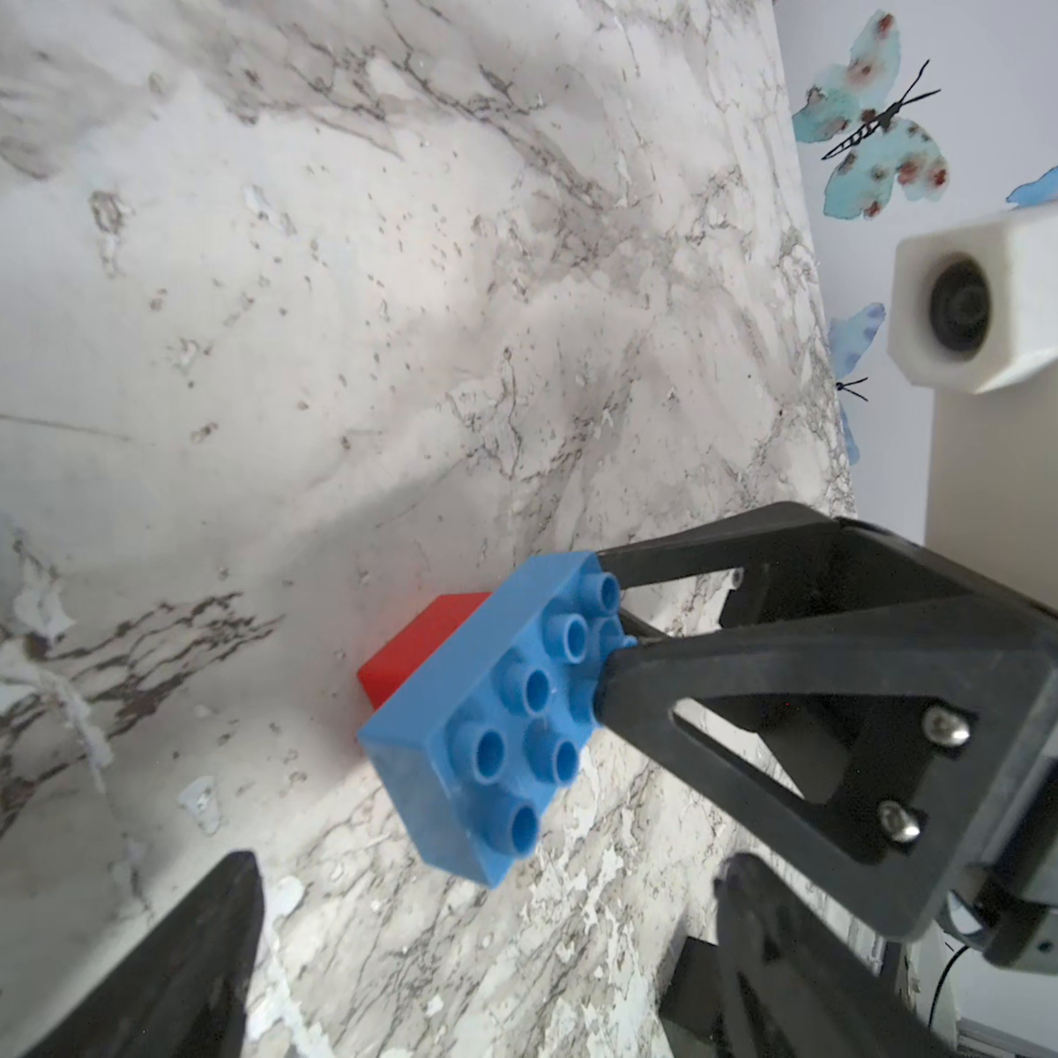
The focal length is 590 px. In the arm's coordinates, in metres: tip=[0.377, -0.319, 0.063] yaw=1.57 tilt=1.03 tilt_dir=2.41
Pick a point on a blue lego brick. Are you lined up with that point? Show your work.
Blue lego brick: pixel (495, 715)
Spot straight below the gripper: (434, 860)
Gap right in the picture ≈ 0.006 m
Gap up in the picture ≈ 0.023 m
Picture right, in the arm's axes = (cos(yaw), sin(yaw)) = (cos(1.57), sin(1.57)) = (0.001, 1.000)
Picture up, in the arm's axes = (-sin(yaw), cos(yaw)) = (-1.000, 0.001)
Move = gap right × picture right + gap up × picture up = 0.006 × (0.001, 1.000) + 0.023 × (-1.000, 0.001) = (-0.023, 0.006) m
Target = tip + move = (0.377, -0.319) + (-0.023, 0.006) = (0.354, -0.313) m
Distance to move = √((-0.023)² + 0.006²) = 0.024 m
Lined up (within 0.02 m)? 0.024 ≥ 0.02, so no
